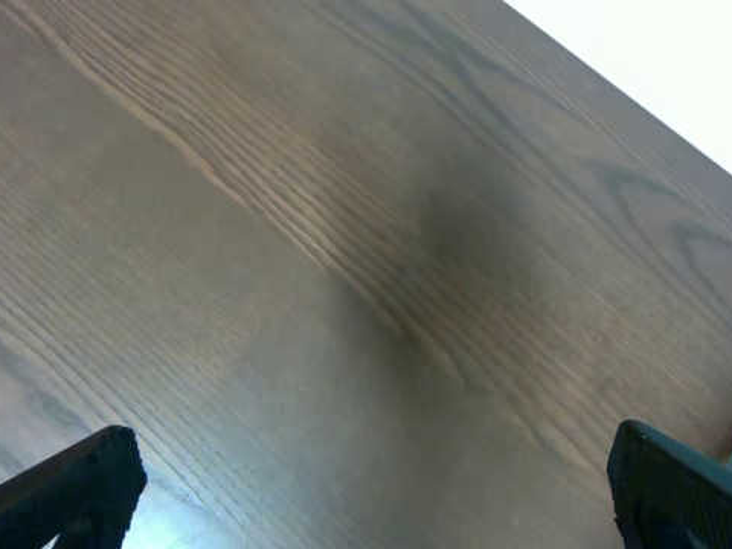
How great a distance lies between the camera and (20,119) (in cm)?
38.2

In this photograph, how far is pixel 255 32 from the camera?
0.447m

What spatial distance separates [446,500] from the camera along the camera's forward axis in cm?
35.9

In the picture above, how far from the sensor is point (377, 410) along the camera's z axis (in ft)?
1.210

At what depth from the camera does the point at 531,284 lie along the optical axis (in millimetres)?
424

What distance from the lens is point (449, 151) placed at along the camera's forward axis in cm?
44.8

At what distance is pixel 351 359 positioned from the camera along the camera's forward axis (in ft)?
1.234

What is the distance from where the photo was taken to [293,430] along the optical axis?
1.158 ft

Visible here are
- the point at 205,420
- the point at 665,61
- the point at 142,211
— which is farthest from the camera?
the point at 665,61

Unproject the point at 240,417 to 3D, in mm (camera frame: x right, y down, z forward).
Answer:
(-89, 101, 349)

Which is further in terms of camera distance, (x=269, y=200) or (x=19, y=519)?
(x=269, y=200)

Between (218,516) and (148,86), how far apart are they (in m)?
0.341

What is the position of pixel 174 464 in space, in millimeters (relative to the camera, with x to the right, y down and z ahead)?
(-130, 129, 332)

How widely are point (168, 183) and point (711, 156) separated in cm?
52.5

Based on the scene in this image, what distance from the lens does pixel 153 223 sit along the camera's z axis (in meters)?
0.378

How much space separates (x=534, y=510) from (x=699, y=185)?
35.7 cm

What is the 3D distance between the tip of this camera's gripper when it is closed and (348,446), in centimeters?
27.7

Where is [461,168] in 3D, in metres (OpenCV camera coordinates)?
(0.085, -0.095, 0.445)

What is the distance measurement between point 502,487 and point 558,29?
1.458 feet

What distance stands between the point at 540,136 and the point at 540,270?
0.446 ft

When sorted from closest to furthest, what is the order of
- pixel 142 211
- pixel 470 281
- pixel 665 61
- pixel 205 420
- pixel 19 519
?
pixel 19 519
pixel 205 420
pixel 142 211
pixel 470 281
pixel 665 61

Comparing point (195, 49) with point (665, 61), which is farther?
point (665, 61)

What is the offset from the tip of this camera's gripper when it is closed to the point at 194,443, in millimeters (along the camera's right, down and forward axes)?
(-117, 82, 243)

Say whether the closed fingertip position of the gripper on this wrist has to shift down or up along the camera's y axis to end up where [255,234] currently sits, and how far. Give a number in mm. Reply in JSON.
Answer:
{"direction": "up", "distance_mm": 66}

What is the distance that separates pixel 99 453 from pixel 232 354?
0.282 metres

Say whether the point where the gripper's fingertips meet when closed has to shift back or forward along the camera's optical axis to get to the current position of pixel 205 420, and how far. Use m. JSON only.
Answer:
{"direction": "forward", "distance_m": 0.249}

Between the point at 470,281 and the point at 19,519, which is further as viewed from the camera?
the point at 470,281
